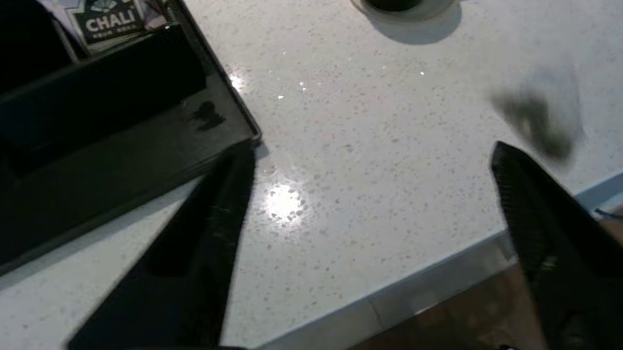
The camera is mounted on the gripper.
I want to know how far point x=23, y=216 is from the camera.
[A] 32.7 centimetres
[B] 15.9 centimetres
[A] 32.7 centimetres
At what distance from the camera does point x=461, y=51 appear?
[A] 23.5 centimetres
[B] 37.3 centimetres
[B] 37.3 centimetres
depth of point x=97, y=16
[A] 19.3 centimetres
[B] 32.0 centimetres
[B] 32.0 centimetres
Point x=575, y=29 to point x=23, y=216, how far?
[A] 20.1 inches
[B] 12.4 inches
[A] 20.1 inches
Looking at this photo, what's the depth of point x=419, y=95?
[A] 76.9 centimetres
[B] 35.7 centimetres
[B] 35.7 centimetres
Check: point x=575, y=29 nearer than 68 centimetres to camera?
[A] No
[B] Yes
[B] Yes
